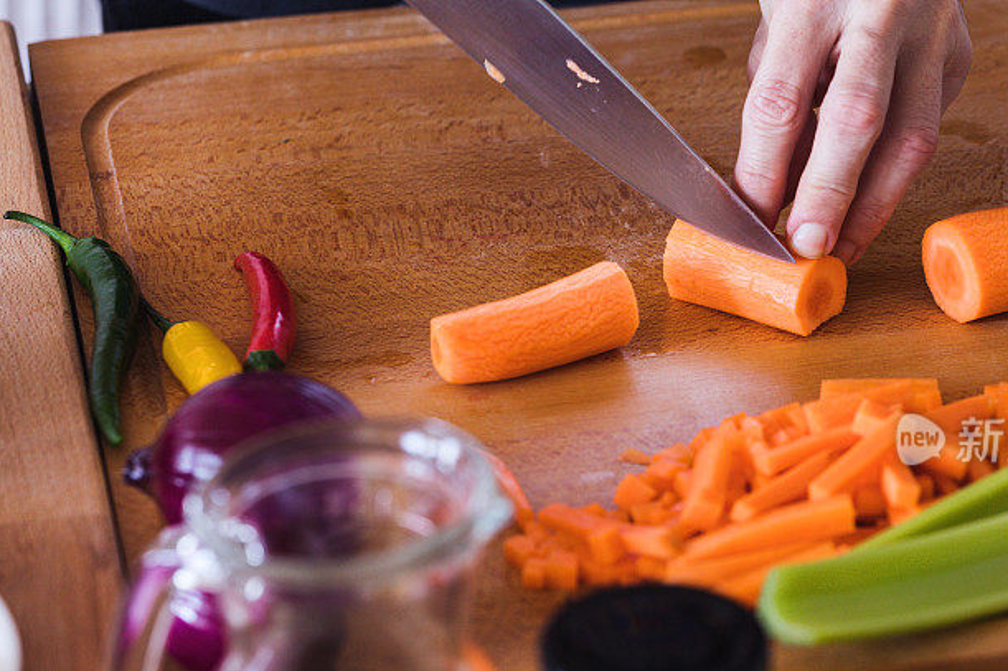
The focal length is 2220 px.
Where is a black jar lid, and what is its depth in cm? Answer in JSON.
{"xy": [654, 656], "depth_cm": 62.9}
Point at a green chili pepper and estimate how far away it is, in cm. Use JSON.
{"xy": [106, 315], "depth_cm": 93.5}
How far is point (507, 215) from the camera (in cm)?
106.2
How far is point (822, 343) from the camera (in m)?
0.974
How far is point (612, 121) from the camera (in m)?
0.984
